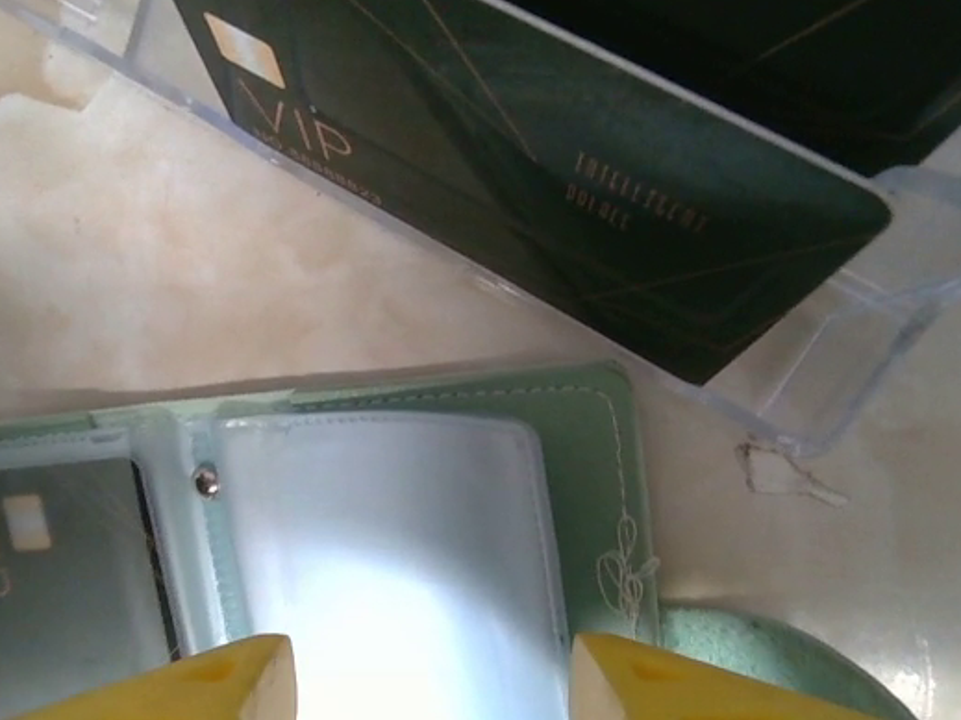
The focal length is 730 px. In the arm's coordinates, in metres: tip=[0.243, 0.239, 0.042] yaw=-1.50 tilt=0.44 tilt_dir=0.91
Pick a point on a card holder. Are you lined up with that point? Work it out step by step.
Card holder: at (576, 434)
Spot straight below the gripper: (486, 585)
Gap right in the picture ≈ 0.014 m
Gap up in the picture ≈ 0.026 m
Picture right, in the arm's axes = (cos(yaw), sin(yaw)) = (cos(-1.50), sin(-1.50)) = (0.071, -0.997)
Picture up, in the arm's axes = (-sin(yaw), cos(yaw)) = (0.997, 0.071)
Move = gap right × picture right + gap up × picture up = 0.014 × (0.071, -0.997) + 0.026 × (0.997, 0.071) = (0.027, -0.012) m
Goal = tip + move = (0.243, 0.239) + (0.027, -0.012) = (0.270, 0.227) m
Distance to move = √(0.027² + (-0.012)²) = 0.030 m
Lined up (within 0.02 m)? 0.030 ≥ 0.02, so no
